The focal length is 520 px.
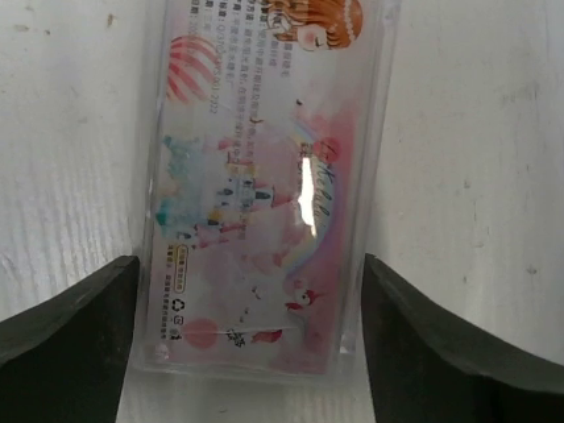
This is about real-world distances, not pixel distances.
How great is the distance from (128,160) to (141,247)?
25mm

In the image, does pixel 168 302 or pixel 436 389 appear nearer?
pixel 436 389

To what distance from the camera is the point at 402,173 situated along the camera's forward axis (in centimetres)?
15.4

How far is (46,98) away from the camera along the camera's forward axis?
0.145 meters

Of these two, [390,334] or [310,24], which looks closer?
[390,334]

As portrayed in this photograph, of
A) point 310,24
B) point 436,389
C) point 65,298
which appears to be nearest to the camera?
point 436,389

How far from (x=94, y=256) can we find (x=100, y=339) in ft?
0.136

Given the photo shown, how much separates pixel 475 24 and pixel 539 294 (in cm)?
8.4

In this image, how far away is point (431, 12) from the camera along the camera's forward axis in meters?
0.151

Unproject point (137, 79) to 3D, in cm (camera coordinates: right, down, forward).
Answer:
(-4.1, -3.8, 14.6)

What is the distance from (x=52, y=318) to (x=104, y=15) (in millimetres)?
90

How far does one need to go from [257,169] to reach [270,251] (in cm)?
2.3

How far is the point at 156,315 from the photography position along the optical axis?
0.474 ft

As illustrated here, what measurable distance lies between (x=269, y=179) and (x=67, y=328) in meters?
0.067

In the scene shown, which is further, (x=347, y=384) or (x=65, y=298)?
(x=347, y=384)

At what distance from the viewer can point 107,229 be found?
0.148 meters

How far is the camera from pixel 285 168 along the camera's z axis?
14.2 centimetres

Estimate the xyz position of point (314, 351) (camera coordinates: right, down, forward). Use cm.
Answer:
(0.9, 4.0, 14.9)

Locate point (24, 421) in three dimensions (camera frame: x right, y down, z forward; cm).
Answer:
(-4.0, 3.2, 7.8)

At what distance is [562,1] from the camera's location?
6.07 inches

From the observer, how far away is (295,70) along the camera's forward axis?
0.140 metres

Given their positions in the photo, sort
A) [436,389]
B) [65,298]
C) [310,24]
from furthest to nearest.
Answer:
1. [310,24]
2. [65,298]
3. [436,389]

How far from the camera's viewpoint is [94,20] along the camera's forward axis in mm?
144
